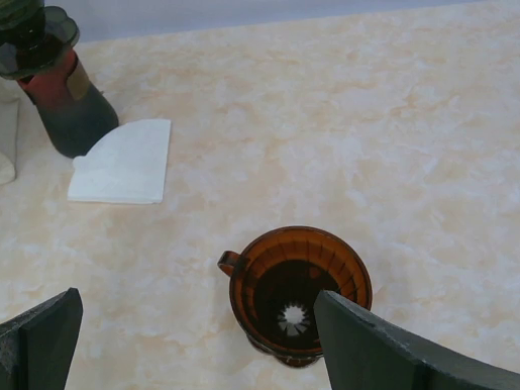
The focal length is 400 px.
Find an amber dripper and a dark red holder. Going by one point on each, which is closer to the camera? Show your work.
Amber dripper: at (299, 291), depth ≈ 37.1 cm
Dark red holder: at (77, 100), depth ≈ 43.4 cm
Comparison: 37.1 < 43.4
Closer to the camera: amber dripper
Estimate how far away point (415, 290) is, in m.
0.366
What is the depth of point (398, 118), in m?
0.450
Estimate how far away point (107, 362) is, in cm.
38.3
